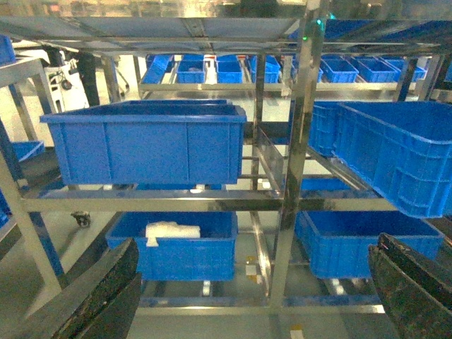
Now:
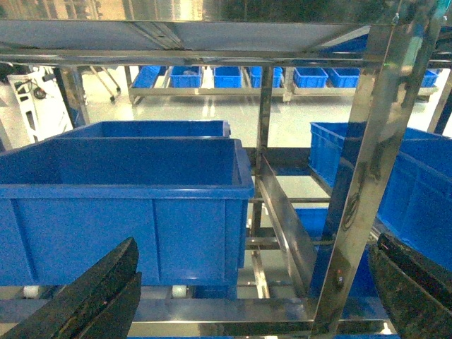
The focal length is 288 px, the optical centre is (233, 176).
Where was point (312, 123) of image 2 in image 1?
hidden
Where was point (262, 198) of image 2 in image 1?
[257, 156]
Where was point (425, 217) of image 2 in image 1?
[360, 144]
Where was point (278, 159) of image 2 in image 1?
[271, 130]
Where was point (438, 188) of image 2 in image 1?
[365, 123]
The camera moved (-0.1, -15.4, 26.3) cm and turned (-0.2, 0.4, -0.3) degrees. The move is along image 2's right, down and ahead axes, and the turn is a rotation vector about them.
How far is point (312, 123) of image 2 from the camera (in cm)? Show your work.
Match in image 1: hidden, so can't triangulate
Depth by eye ≈ 102.2 cm
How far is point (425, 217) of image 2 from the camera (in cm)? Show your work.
Match in image 1: (360, 144)
Lens distortion: small
Corrected for the turn = (360, 144) rotated by (0.2, -0.4, 0.3) degrees = (358, 144)
Shift in y = 144 − 217 = -73 px
Pixels from centre = 144 − 176 = -32 px
Depth = (focal length × move down − pixels from centre × move ahead) / shift = (288 × (-15.4) − (-32) × 26.3) / (-73) = (-4435.2 − (-841.6)) / (-73) = -3593.6 / (-73) = 49.2 cm
